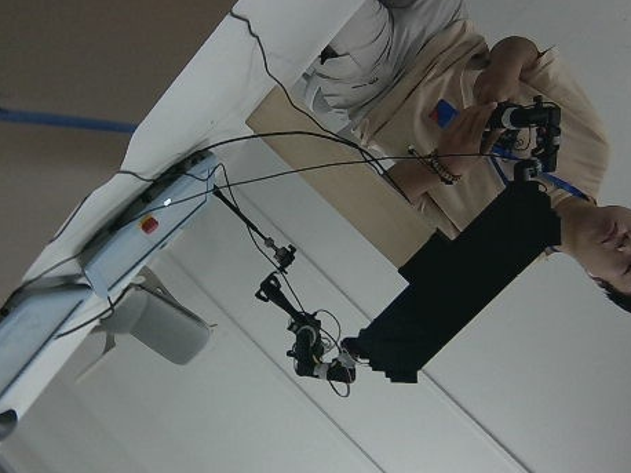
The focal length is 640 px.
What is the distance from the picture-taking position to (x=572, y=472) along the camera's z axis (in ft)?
7.985

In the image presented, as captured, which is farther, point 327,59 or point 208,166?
point 327,59

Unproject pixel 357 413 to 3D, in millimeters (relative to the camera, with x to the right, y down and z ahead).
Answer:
(167, 709, 2602)

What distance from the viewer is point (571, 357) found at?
239.1cm

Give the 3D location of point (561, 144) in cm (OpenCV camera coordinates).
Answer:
(57.4, -21.6, 152.1)

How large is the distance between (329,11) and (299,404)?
1892 millimetres

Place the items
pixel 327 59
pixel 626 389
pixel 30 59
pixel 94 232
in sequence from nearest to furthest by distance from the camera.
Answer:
1. pixel 30 59
2. pixel 94 232
3. pixel 327 59
4. pixel 626 389

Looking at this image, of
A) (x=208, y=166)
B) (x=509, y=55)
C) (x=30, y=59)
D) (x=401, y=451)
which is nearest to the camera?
(x=30, y=59)

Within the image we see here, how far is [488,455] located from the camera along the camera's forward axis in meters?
2.494

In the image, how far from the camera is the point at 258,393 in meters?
2.700

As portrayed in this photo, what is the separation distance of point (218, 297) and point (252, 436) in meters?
0.612

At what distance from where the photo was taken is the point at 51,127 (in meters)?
0.483

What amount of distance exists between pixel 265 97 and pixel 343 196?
9.39 inches

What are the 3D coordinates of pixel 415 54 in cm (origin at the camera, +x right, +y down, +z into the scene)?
(22.5, -41.1, 144.9)

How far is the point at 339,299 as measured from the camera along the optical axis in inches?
100.78

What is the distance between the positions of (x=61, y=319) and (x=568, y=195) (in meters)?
1.144

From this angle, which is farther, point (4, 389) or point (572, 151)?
point (572, 151)

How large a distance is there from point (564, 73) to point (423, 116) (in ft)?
1.107

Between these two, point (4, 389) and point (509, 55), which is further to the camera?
point (509, 55)

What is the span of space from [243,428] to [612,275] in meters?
1.775

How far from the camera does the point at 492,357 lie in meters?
2.453

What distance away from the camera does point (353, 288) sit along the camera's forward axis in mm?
2540

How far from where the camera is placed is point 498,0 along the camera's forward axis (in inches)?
90.63
